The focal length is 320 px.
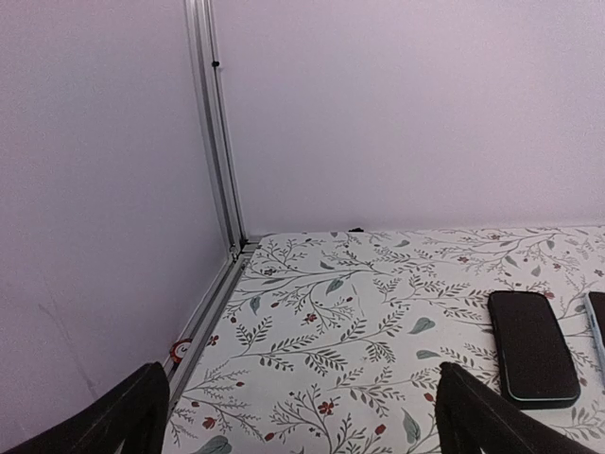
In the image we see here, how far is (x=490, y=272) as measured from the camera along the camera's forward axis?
0.359 meters

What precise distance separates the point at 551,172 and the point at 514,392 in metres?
0.400

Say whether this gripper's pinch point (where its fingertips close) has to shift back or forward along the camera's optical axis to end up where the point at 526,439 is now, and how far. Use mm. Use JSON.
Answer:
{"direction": "back", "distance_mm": 47}

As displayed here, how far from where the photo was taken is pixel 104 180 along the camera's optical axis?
264 millimetres

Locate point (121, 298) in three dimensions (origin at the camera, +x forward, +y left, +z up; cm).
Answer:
(28.2, 17.8, -7.5)

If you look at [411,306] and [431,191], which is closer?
[411,306]

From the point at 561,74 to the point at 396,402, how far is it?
1.695 feet

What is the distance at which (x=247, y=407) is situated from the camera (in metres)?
0.237

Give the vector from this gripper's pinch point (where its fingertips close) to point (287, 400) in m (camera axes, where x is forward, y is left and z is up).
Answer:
(0.147, 0.010, -0.096)

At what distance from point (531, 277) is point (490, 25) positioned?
355mm

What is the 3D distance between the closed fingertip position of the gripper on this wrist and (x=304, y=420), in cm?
16.6

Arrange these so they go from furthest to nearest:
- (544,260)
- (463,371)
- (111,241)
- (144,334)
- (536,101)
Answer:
(536,101) → (544,260) → (144,334) → (111,241) → (463,371)

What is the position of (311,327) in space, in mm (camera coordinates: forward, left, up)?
(319, -12, -108)

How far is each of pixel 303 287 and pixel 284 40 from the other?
339 mm

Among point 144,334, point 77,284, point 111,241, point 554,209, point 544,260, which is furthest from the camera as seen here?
point 554,209

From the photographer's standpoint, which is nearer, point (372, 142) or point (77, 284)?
point (77, 284)

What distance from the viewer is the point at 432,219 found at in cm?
49.1

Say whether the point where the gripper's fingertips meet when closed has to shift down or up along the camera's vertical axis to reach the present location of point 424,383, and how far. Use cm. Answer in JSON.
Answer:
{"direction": "down", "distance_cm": 8.5}

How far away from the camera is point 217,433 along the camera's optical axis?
0.213m

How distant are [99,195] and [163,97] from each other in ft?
0.527

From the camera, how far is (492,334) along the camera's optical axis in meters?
0.270

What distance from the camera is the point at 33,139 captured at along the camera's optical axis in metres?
0.179

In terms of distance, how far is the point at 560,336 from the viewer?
230 mm

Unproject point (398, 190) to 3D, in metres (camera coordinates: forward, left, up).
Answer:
(0.481, -0.152, 0.049)

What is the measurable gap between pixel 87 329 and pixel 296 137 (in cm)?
37.3

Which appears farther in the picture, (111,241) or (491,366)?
(111,241)

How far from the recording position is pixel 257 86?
0.444 meters
